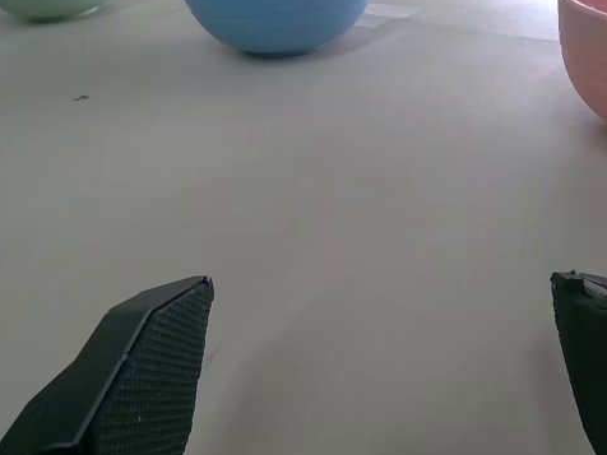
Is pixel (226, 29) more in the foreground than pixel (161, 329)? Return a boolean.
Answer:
false
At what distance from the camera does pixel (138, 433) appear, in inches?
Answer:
2.7 inches
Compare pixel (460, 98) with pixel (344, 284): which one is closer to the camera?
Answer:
pixel (344, 284)
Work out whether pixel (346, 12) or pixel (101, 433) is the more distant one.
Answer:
pixel (346, 12)
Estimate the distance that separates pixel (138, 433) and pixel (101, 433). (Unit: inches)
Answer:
0.3 inches
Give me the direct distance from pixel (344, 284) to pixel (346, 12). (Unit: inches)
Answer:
8.2 inches
